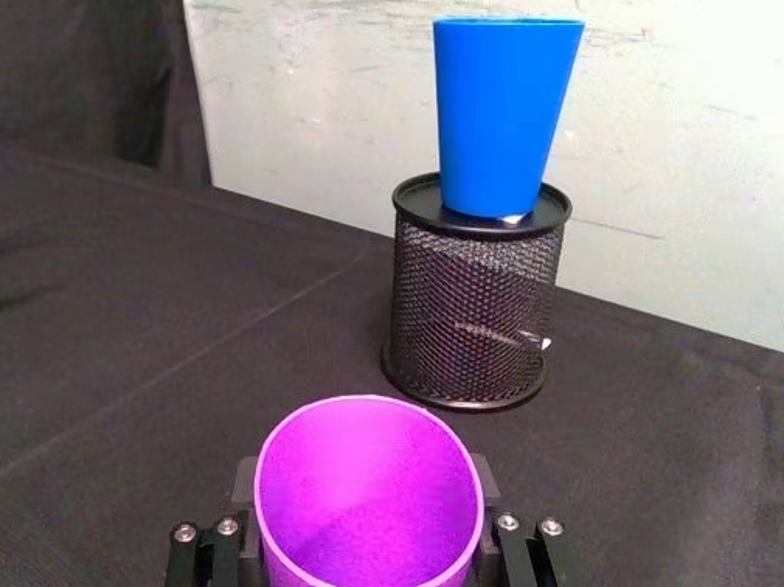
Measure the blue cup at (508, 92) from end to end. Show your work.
True size: about 8.3 cm
Edges: (508, 19), (508, 215)
Apparent size = 215 - 19 = 196 px
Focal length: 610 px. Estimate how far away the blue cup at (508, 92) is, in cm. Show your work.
Distance from the camera = focal length * true size / apparent size = 610 * 8.3 / 196 = 25.8 cm
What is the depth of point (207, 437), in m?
0.289
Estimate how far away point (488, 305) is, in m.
0.279
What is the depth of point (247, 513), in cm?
14.6
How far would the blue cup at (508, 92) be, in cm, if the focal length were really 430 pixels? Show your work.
Distance from the camera = focal length * true size / apparent size = 430 * 8.3 / 196 = 18.2 cm
